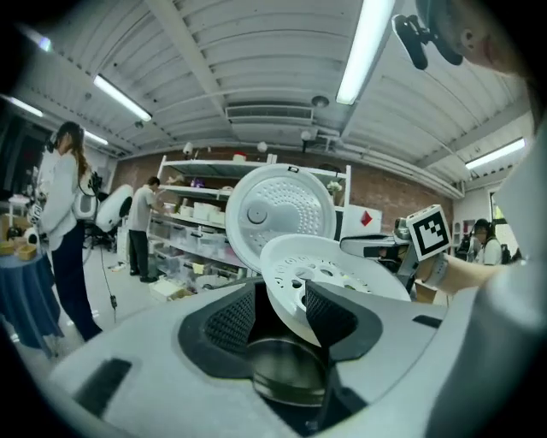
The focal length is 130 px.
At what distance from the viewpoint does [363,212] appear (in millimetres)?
1431

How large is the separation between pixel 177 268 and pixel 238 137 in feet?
7.543

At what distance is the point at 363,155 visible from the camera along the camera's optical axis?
5.887ft

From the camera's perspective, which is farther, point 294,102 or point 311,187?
point 294,102

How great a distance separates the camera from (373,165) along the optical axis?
193.6 centimetres

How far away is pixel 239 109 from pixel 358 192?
7.545 ft

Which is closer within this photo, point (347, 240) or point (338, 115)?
point (347, 240)

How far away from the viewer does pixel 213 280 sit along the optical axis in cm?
132.1

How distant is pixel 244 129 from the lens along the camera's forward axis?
1798 mm

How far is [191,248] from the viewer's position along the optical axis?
4.833ft

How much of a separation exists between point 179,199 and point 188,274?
1585 mm

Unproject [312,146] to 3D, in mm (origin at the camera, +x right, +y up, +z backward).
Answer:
(580, 1258, -2029)

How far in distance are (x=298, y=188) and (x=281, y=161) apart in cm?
210.0

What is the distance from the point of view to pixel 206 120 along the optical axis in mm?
1929

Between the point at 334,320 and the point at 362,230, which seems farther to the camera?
the point at 362,230

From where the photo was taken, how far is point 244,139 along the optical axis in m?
2.045

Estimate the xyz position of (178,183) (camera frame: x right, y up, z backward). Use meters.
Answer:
(-1.640, 0.589, -1.767)

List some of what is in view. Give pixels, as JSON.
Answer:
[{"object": "inner pot", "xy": [285, 372]}]
